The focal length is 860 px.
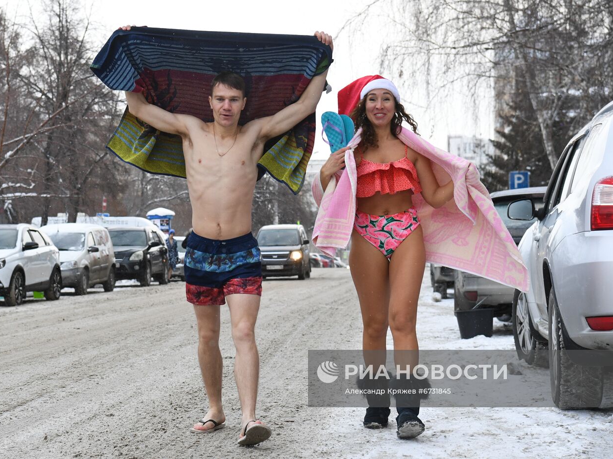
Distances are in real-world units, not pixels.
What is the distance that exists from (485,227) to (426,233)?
36cm

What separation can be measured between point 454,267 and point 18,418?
116 inches

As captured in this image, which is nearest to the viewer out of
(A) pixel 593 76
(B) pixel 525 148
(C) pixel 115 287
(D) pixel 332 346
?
(D) pixel 332 346

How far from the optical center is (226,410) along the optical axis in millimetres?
5782

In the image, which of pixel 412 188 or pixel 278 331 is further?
pixel 278 331

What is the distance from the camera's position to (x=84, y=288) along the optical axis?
2140cm

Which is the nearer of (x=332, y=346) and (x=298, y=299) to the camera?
(x=332, y=346)

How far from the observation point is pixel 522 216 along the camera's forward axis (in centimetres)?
672

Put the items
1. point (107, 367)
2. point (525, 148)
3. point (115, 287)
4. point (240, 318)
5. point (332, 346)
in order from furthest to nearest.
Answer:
point (525, 148) > point (115, 287) > point (332, 346) > point (107, 367) > point (240, 318)

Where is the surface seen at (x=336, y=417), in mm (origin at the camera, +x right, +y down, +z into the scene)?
(188, 1192, 5461)

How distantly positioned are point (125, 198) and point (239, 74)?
65768mm

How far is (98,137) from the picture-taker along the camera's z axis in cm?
2909

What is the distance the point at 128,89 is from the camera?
5.23 metres

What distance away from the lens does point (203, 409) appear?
5767 millimetres

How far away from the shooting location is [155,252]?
88.3ft

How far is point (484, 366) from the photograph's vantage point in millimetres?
7595

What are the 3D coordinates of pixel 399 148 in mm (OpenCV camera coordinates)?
(548, -480, 5105)

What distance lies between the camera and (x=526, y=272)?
5.19 metres

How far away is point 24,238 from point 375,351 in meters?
14.5

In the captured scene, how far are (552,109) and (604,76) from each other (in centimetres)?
634

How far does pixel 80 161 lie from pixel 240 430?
92.9ft

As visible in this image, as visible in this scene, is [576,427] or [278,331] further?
[278,331]

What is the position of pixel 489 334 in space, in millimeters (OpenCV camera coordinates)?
(1996, 1147, 9450)
